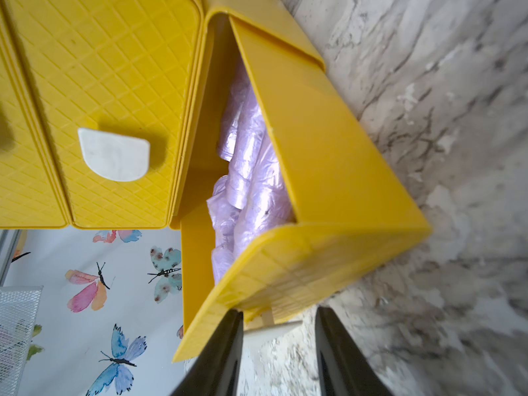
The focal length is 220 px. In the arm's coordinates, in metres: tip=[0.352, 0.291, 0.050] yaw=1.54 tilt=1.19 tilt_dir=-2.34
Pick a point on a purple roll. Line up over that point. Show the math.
Purple roll: at (252, 129)
Spot straight below the gripper: (347, 311)
Gap right in the picture ≈ -0.021 m
Gap up in the picture ≈ 0.093 m
Picture right, in the arm's axes = (cos(yaw), sin(yaw)) = (cos(1.54), sin(1.54)) = (0.031, 1.000)
Picture up, in the arm's axes = (-sin(yaw), cos(yaw)) = (-1.000, 0.031)
Move = gap right × picture right + gap up × picture up = -0.021 × (0.031, 1.000) + 0.093 × (-1.000, 0.031) = (-0.094, -0.018) m
Goal = tip + move = (0.352, 0.291) + (-0.094, -0.018) = (0.258, 0.273) m
Length of the move = √((-0.094)² + (-0.018)²) = 0.096 m
Already lined up (within 0.02 m)? 0.096 ≥ 0.02, so no
